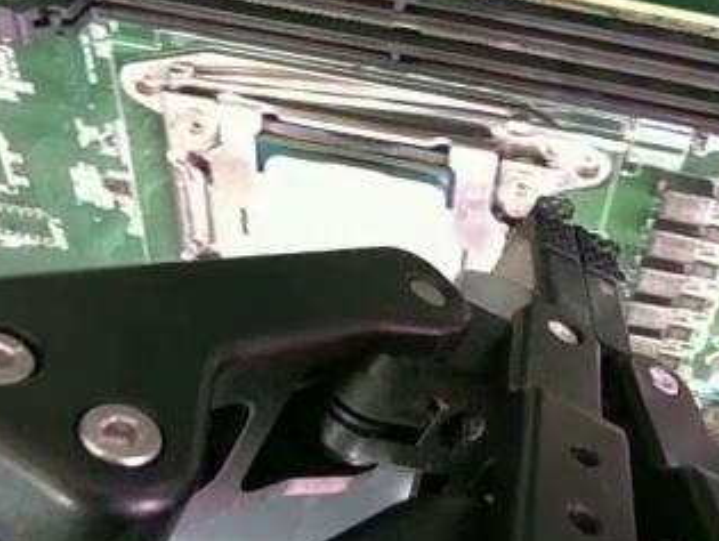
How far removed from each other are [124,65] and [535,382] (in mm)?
131

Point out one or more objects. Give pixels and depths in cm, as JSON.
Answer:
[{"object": "cpu", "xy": [343, 215], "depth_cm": 20.1}]

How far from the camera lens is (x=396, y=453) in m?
0.11

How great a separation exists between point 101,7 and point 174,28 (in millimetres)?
14

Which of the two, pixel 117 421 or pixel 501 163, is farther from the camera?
pixel 501 163

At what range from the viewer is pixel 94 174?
0.22 metres

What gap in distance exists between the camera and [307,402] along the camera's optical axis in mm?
109

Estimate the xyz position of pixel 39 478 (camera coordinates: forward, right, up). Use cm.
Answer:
(6.8, -2.3, -1.5)

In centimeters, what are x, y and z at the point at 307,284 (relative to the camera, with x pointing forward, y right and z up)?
(10.3, -0.6, -0.2)

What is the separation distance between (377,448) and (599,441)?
28 millimetres

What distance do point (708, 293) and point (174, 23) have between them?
126 millimetres

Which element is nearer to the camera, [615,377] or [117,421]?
[117,421]

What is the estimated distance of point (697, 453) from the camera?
0.10 metres

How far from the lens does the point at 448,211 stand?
194 millimetres

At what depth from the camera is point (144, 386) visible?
7.9cm

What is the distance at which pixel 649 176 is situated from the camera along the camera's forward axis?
18.3 centimetres

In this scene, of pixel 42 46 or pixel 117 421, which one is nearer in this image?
pixel 117 421

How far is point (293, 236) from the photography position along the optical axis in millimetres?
209
